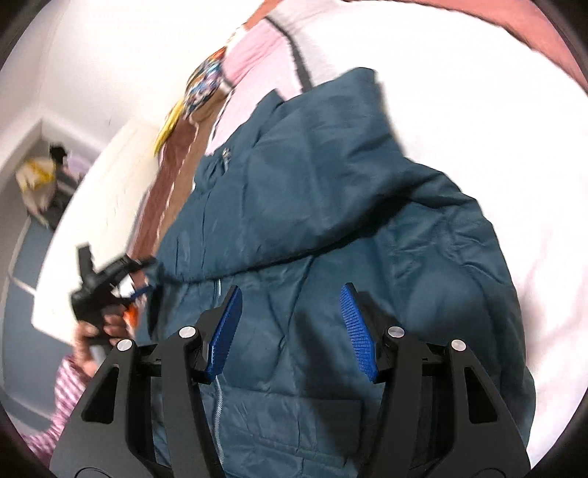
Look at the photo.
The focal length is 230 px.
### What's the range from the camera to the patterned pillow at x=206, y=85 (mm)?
Estimated at 987 mm.

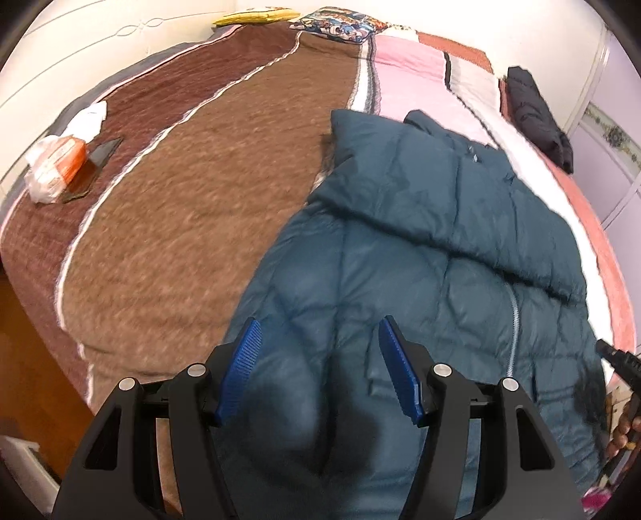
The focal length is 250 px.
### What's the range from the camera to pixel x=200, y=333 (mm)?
Estimated at 195 mm.

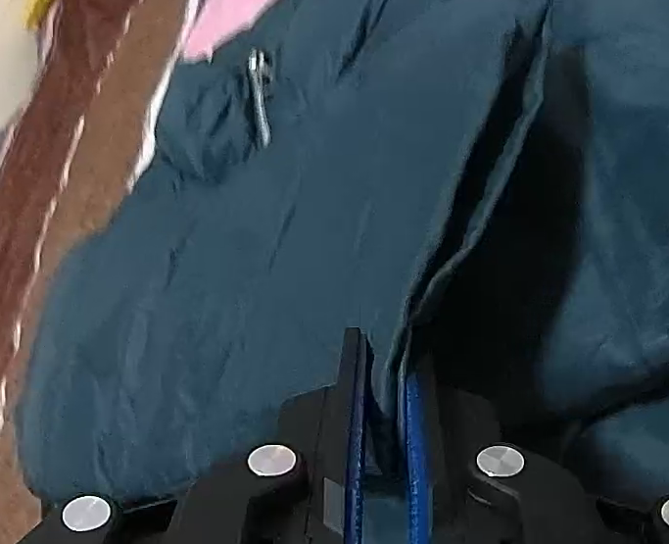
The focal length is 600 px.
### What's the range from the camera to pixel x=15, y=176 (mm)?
Estimated at 1050 mm.

